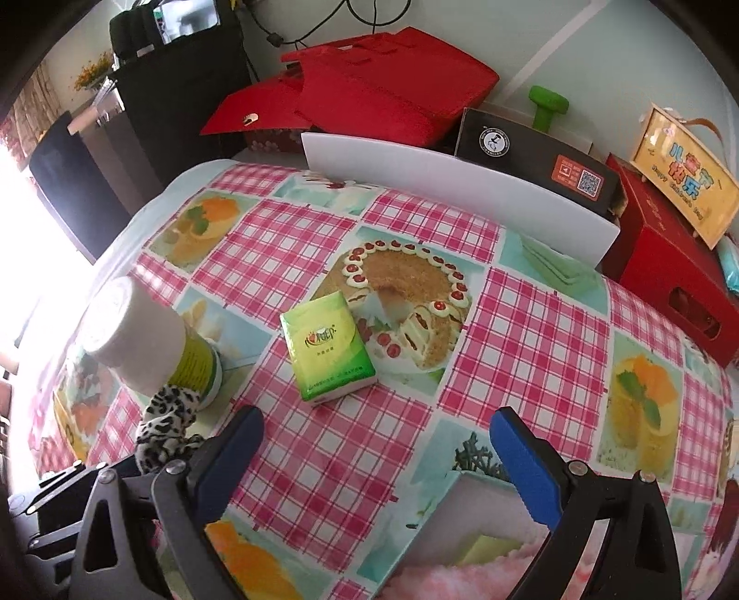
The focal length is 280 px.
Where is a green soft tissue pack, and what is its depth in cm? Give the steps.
Pixel: (330, 351)
Edge pixels: (291, 362), (360, 335)
Span in pixels = √((360 - 291)² + (362 - 335)²) = 74 px
True span ≈ 4.5 cm
Distance = focal length · true span / span in pixels = 280 · 4.5 / 74 = 17.0 cm
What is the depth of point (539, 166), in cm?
21.1
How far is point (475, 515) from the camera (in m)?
0.128
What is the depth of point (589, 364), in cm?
16.8
